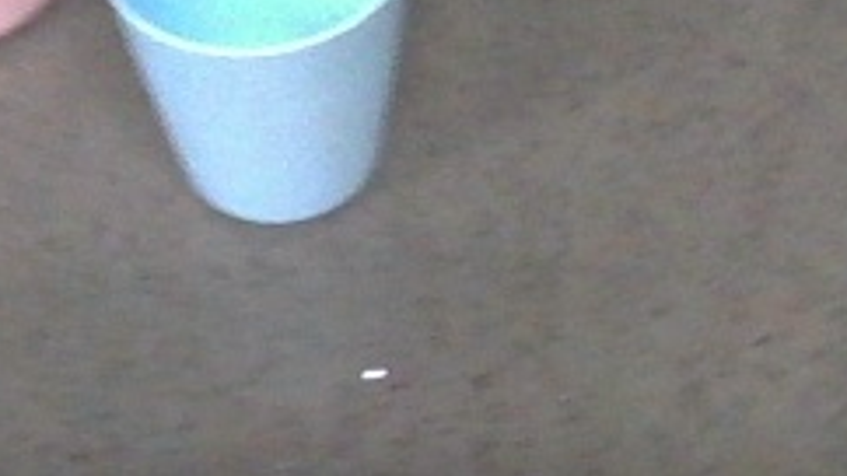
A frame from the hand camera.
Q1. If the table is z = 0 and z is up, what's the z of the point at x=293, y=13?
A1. 1.5 inches.

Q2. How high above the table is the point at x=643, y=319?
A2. 0.0 inches.

